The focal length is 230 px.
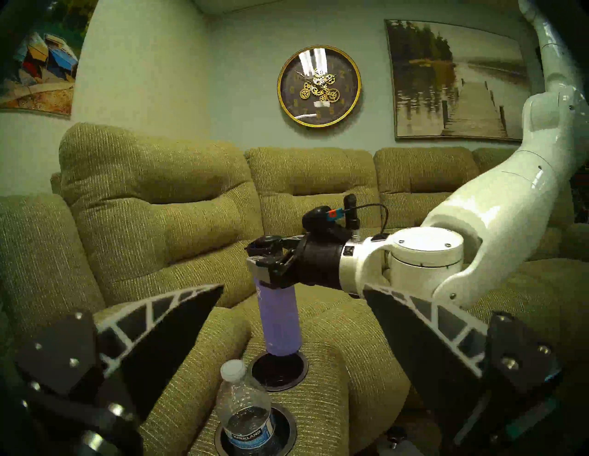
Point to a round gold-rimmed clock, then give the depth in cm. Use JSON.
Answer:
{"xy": [320, 86], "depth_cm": 153.4}

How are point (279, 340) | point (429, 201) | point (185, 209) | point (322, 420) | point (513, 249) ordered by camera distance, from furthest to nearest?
point (429, 201)
point (185, 209)
point (279, 340)
point (322, 420)
point (513, 249)

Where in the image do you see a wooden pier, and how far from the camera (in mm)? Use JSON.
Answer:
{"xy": [474, 109], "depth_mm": 1363}

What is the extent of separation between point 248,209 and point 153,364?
2.987 feet

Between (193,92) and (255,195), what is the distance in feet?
3.879

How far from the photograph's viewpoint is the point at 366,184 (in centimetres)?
123.7

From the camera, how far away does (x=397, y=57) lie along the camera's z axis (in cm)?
140.9

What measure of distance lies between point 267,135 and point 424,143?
115.9cm

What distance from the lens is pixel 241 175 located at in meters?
1.003

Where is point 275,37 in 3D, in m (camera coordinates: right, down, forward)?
(-0.138, -1.497, 1.574)

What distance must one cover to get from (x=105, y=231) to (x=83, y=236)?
0.275 feet

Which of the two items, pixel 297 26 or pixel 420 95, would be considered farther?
pixel 297 26

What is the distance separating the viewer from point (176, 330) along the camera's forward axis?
0.254 ft

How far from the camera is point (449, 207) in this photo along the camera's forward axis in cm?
23.5

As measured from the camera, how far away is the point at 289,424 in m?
0.268

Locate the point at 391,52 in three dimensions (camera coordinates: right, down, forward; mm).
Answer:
(711, -1257, 1408)

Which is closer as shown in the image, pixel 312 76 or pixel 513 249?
pixel 513 249

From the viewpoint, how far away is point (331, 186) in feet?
3.908

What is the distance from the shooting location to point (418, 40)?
1.346m
